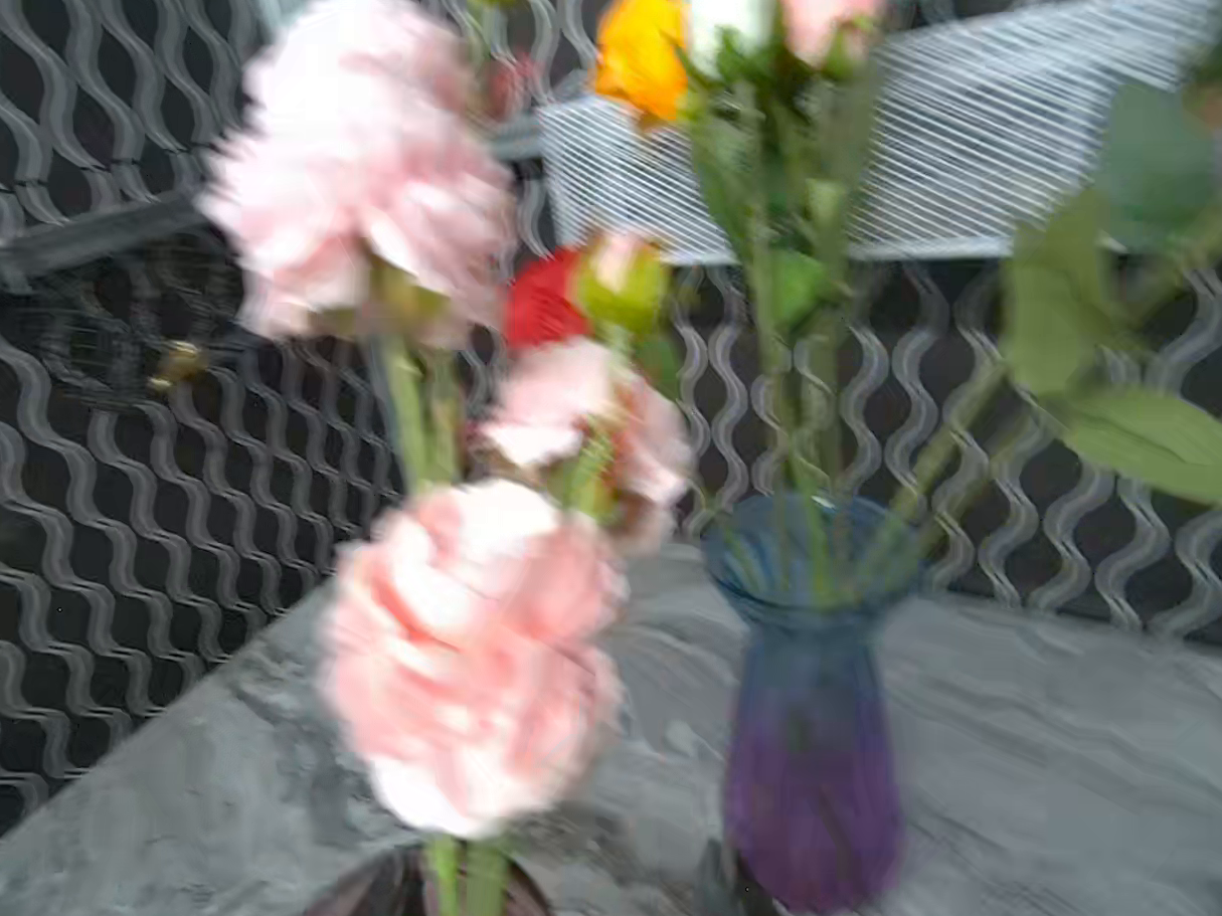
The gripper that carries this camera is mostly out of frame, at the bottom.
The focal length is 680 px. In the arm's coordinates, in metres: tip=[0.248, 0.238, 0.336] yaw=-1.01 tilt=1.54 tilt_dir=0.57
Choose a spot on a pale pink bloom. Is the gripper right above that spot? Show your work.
Pale pink bloom: pixel (471, 688)
Going straight down, the gripper lands: below the picture
Error right in the picture ≈ -0.023 m
Error up in the picture ≈ 0.051 m
Picture right, in the arm's axes = (cos(yaw), sin(yaw)) = (cos(-1.01), sin(-1.01)) = (0.532, -0.847)
Picture up, in the arm's axes = (-sin(yaw), cos(yaw)) = (0.847, 0.532)
Move = error right × picture right + error up × picture up = -0.023 × (0.532, -0.847) + 0.051 × (0.847, 0.532) = (0.031, 0.047) m
Target = tip + move = (0.248, 0.238) + (0.031, 0.047) = (0.279, 0.285) m
Length of the move = √(0.031² + 0.047²) = 0.056 m
Lined up (within 0.02 m)? 0.056 ≥ 0.02, so no
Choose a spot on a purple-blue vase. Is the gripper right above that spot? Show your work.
Purple-blue vase: pixel (813, 813)
Going straight down, the gripper lands: below the picture
Error right in the picture ≈ 0.092 m
Error up in the picture ≈ 0.202 m
Picture right, in the arm's axes = (cos(yaw), sin(yaw)) = (cos(-1.01), sin(-1.01)) = (0.532, -0.847)
Picture up, in the arm's axes = (-sin(yaw), cos(yaw)) = (0.847, 0.532)
Move = error right × picture right + error up × picture up = 0.092 × (0.532, -0.847) + 0.202 × (0.847, 0.532) = (0.220, 0.030) m
Target = tip + move = (0.248, 0.238) + (0.220, 0.030) = (0.468, 0.268) m
Length of the move = √(0.220² + 0.030²) = 0.222 m
Lined up (within 0.02 m)? 0.222 ≥ 0.02, so no
